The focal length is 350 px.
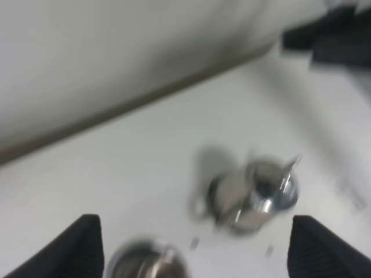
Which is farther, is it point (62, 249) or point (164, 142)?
point (164, 142)

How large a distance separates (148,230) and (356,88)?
0.590m

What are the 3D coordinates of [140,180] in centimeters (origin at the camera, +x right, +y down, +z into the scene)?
(-6.2, 5.0, 45.0)

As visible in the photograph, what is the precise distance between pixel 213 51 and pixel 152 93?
132 millimetres

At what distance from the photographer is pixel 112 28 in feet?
1.308

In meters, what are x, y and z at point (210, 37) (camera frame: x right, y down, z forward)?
(0.036, -0.168, 0.571)

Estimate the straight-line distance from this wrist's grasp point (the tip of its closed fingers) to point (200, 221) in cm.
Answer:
34.7

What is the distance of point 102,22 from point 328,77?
21.14 inches

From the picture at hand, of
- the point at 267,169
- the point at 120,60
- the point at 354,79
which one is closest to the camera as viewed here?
the point at 267,169

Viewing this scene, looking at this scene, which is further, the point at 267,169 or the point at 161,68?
the point at 161,68

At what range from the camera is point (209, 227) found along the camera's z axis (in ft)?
1.519

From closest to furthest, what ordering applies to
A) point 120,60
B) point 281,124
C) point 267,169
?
point 267,169 < point 120,60 < point 281,124

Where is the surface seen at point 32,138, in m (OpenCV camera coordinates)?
(-0.222, -0.004, 0.502)

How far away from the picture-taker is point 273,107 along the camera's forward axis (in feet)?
2.071

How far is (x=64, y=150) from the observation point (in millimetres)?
427

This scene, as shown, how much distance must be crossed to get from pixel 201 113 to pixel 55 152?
0.747 feet

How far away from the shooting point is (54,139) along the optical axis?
0.536m

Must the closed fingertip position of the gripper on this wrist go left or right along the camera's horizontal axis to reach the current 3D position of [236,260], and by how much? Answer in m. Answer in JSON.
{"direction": "right", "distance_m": 0.058}

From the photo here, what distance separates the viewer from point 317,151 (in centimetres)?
62.7

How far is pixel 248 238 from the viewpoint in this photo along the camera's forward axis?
1.576ft

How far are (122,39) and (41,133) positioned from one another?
0.621 ft

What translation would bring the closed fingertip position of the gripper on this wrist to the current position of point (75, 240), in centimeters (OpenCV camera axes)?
(-3.5, -0.3, -2.6)

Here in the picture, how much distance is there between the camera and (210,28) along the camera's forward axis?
1.781 feet

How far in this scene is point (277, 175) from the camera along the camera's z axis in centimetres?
43.5

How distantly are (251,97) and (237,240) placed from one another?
0.856 ft

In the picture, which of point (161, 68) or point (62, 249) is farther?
point (161, 68)

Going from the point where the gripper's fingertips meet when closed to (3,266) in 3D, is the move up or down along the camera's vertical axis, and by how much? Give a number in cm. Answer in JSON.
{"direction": "down", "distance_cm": 9.2}
